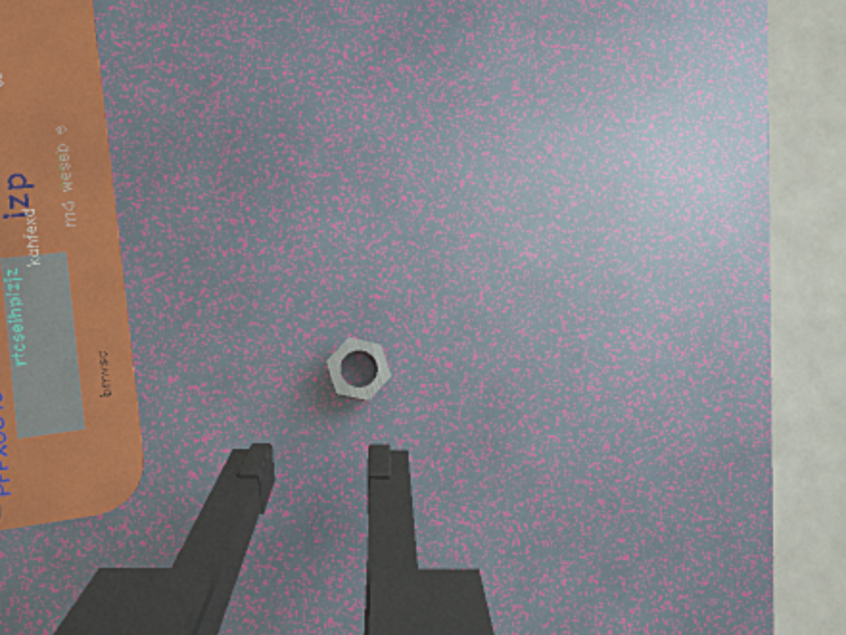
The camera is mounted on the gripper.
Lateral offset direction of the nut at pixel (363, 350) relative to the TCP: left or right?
Right.
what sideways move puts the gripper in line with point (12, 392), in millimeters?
103 mm left.
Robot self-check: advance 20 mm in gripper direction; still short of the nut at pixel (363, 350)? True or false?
True.
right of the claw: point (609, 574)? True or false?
True.
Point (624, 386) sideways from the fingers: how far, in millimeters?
107 mm right.
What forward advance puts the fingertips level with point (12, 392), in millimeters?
30 mm.
